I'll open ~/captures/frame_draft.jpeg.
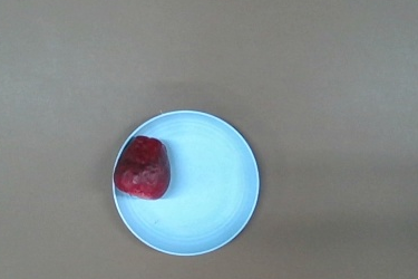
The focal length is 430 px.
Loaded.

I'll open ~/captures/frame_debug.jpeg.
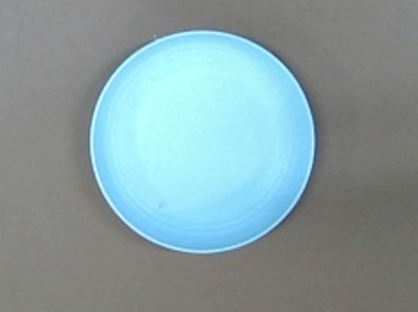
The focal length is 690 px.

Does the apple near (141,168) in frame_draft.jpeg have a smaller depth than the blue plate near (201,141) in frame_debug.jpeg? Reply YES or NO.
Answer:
YES
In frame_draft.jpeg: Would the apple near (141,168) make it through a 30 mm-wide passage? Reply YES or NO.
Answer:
NO
